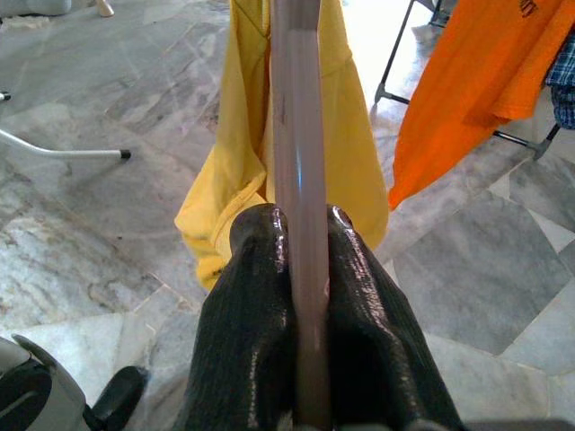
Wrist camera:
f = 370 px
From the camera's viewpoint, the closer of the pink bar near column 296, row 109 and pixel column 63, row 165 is the pink bar near column 296, row 109.
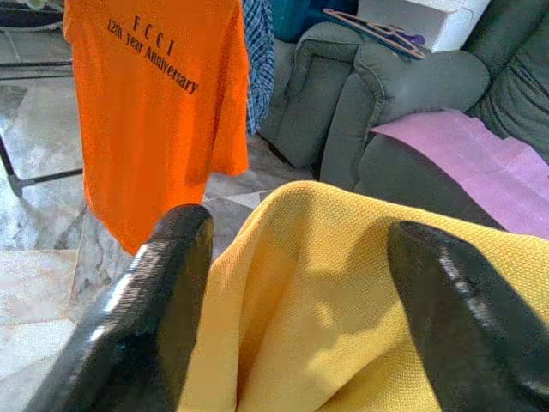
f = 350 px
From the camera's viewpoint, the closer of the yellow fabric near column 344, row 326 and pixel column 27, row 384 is the yellow fabric near column 344, row 326.
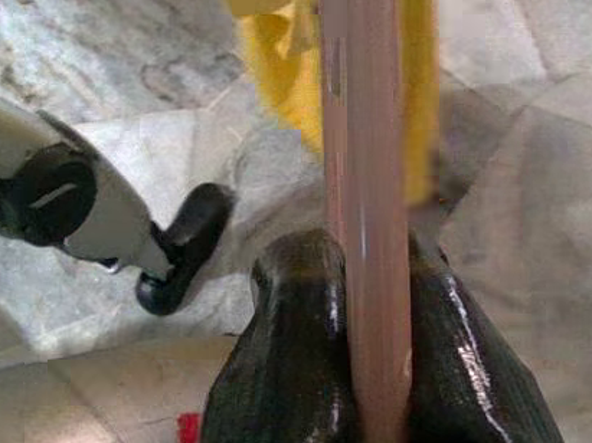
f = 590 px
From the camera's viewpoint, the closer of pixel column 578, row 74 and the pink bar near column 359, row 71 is the pink bar near column 359, row 71.
